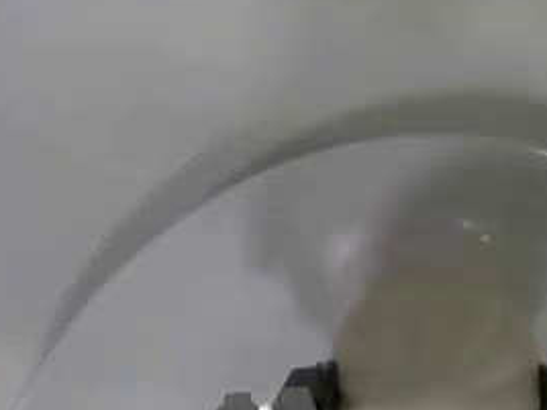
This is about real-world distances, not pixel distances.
how far apart point 117,94 and point 254,127
Tell me briefly.
Answer: Just about 5.5 centimetres.
Tell me the distance from the viewpoint to point 252,205. Tell me briefly.
Answer: Estimated at 23.7 centimetres.
Where along the depth axis is point 254,127, counting from the camera? Tell me briefly.
Answer: I'd say 26.6 centimetres.
Camera-to-point 117,94 range? Tell me briefly.
Answer: Its depth is about 27.6 centimetres.
Straight-line distance, point 343,245 to point 392,162? Tell me briefly.
Answer: Around 3.5 centimetres, point to point.
